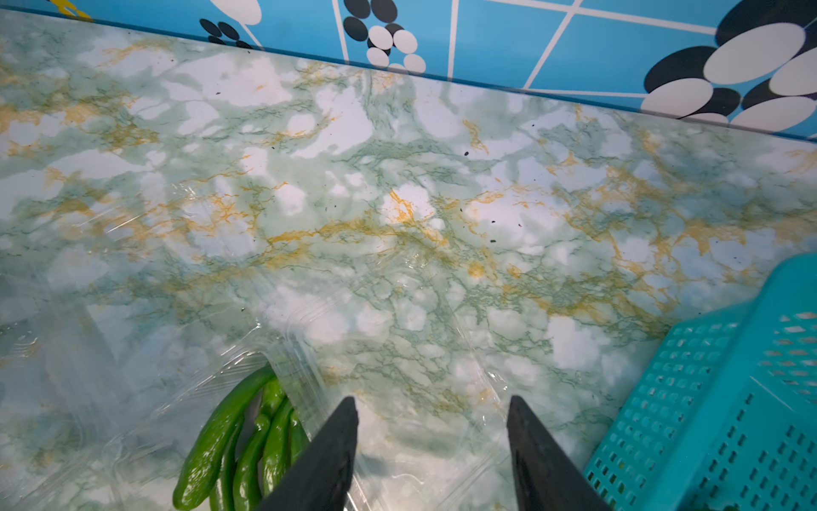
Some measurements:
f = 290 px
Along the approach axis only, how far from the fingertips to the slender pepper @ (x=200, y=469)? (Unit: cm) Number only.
5.4

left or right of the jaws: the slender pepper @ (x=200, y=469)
left

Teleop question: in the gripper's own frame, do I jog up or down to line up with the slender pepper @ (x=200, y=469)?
down

